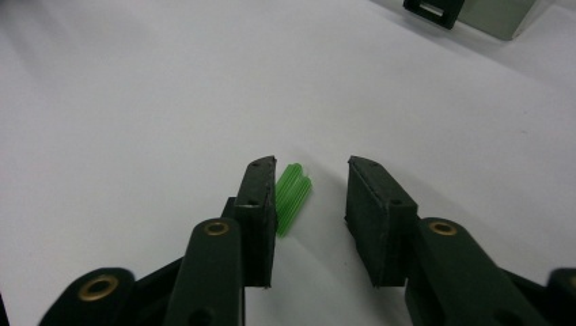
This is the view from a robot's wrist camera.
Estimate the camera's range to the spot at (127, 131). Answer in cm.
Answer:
Its depth is about 15.0 centimetres.
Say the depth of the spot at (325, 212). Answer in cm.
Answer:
I'd say 11.3 centimetres.
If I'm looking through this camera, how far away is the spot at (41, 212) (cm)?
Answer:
About 13.6 centimetres.
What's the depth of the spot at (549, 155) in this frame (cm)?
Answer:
10.7 centimetres from the camera.
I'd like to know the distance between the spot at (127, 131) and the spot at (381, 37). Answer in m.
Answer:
approx 0.137 metres
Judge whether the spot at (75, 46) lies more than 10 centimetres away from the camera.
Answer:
yep
